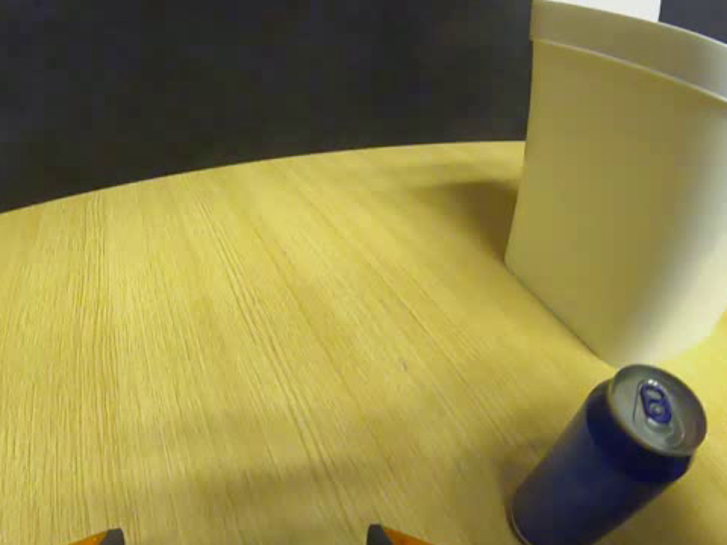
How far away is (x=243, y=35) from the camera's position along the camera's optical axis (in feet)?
1.447

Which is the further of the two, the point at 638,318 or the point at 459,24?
the point at 459,24

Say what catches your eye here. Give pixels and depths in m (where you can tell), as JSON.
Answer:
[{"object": "garbage bin", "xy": [656, 202]}, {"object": "worktop", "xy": [176, 355], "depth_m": 0.284}]

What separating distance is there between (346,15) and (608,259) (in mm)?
391

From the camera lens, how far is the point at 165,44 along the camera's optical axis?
41.0cm

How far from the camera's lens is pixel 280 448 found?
23.5 cm

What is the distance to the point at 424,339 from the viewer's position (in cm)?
32.2

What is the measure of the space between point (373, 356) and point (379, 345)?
11 millimetres

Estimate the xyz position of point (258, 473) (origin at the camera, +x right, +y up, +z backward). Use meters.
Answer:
(-0.049, -0.115, -0.221)

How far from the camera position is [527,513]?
194 millimetres

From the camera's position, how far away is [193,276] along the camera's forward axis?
0.356 meters

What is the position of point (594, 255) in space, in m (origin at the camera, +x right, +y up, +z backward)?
(0.165, 0.019, -0.317)

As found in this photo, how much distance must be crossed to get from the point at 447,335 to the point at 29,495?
0.926 feet

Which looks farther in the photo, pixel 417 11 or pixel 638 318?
pixel 417 11

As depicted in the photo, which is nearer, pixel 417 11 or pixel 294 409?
pixel 294 409

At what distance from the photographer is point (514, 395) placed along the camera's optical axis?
286mm

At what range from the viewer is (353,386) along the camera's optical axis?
0.914 ft

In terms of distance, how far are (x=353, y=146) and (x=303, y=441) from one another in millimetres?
458
